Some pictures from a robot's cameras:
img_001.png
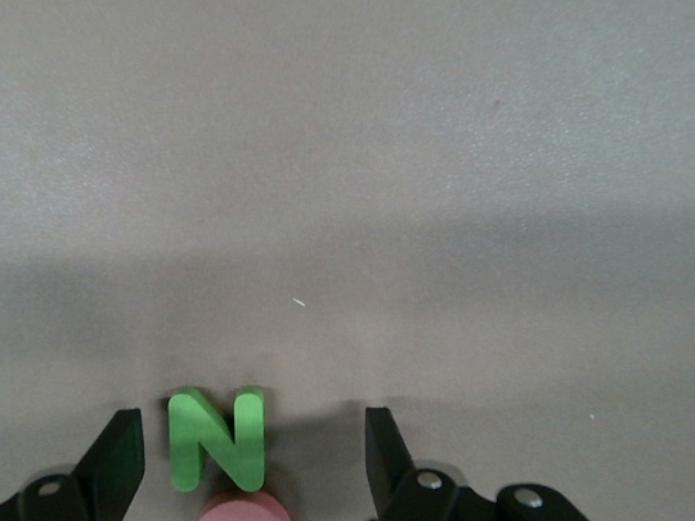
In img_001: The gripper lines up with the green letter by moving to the left.
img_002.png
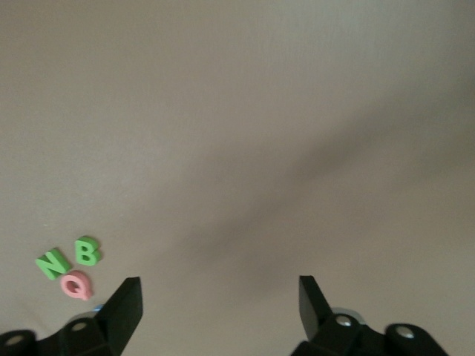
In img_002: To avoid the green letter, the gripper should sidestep right.
